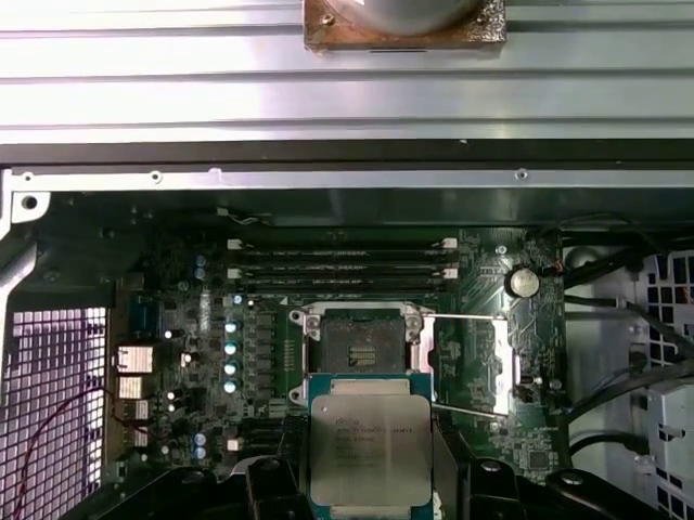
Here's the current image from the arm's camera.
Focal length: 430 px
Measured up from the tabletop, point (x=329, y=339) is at 1.8 cm.
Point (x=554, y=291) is 1.5 cm above the tabletop.
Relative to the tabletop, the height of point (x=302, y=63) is 0.0 cm.
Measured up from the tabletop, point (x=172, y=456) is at 1.5 cm.
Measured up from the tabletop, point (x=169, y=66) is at 0.0 cm.
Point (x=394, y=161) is 16.5 cm above the tabletop.
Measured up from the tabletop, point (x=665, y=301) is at 2.8 cm.
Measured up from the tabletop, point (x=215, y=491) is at 21.6 cm.
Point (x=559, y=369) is 1.6 cm above the tabletop.
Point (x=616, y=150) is 16.6 cm above the tabletop.
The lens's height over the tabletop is 32.2 cm.
